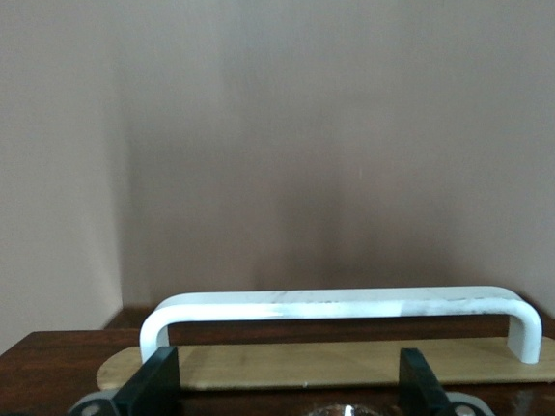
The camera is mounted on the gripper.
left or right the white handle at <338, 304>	Right.
